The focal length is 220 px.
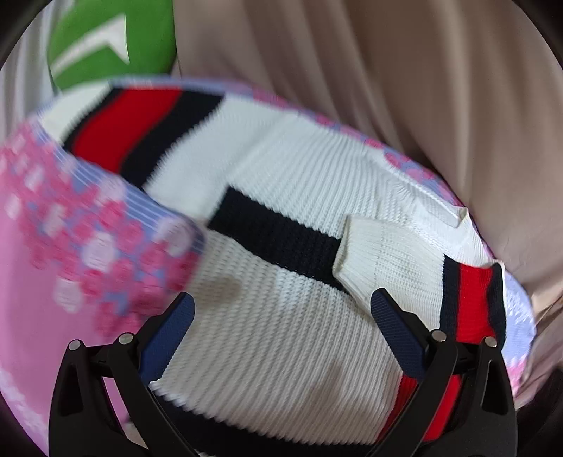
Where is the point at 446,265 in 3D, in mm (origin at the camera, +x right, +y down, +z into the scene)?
(229, 48, 234)

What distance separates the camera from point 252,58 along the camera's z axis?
0.290 metres

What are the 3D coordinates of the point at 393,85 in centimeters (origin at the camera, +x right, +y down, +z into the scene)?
(17.5, -22.7, 24.8)

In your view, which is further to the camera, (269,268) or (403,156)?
(403,156)

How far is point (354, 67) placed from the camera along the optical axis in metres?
0.250

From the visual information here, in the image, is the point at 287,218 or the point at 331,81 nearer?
the point at 287,218

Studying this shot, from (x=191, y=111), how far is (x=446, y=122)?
37.3 centimetres

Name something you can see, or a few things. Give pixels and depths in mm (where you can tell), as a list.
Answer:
- small white knit sweater (282,334): 148 mm
- green cushion (106,46)
- pink floral bedsheet (53,281)

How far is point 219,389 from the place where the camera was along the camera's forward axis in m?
0.115

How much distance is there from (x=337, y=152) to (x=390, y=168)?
0.083 m

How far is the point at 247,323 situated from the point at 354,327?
0.091 meters

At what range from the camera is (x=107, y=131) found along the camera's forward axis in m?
0.163

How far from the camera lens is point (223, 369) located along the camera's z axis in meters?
0.124

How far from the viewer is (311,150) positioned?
0.800 feet

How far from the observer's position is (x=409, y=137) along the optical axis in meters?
0.311

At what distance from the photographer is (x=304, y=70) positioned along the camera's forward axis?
28.8 cm

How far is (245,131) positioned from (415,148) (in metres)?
0.304

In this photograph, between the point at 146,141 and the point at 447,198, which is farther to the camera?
the point at 447,198
